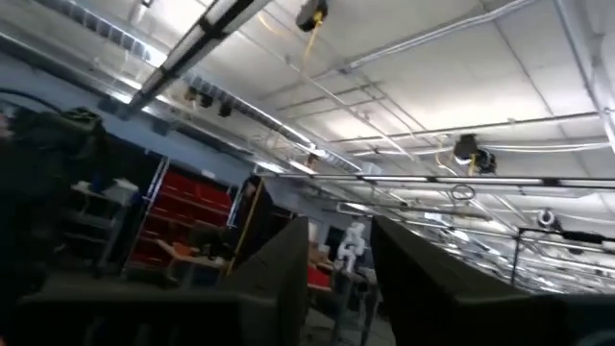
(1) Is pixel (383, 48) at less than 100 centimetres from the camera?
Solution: no
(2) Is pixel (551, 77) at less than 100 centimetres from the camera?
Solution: no
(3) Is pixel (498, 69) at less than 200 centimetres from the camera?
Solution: no
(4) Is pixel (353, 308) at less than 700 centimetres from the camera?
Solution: yes
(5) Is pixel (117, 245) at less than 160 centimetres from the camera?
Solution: no
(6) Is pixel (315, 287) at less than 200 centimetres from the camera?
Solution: no
